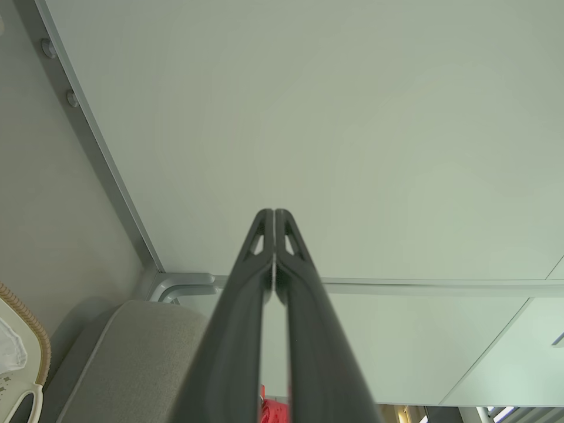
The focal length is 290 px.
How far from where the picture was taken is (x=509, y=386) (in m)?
1.277

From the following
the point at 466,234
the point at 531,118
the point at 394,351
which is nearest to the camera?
the point at 531,118

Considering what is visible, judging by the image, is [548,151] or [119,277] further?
[119,277]

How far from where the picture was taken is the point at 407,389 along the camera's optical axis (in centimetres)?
135.9

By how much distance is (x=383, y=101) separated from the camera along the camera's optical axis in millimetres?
532

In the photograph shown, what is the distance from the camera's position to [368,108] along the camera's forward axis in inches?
21.41

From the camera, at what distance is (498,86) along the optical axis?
1.622 ft

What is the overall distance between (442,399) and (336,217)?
1.262m

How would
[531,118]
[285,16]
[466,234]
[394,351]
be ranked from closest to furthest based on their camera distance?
[285,16] < [531,118] < [466,234] < [394,351]

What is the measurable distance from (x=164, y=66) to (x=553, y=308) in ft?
4.125

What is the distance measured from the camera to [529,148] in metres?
0.565

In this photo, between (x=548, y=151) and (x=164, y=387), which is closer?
(x=164, y=387)

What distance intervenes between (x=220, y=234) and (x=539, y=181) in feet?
2.463

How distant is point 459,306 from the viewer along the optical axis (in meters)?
0.916

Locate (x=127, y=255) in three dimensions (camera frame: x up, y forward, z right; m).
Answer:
(-0.133, 0.840, -0.463)

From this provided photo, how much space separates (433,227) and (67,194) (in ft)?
2.844

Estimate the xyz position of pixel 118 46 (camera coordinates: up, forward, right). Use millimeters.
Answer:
(305, 491, -300)

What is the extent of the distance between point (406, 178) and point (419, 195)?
0.203 ft

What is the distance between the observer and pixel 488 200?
2.145 feet

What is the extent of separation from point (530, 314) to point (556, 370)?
0.520 metres

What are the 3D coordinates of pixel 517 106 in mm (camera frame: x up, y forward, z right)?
(190, 514, 424)

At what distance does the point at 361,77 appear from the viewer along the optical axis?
508 millimetres

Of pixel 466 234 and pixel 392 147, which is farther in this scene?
pixel 466 234
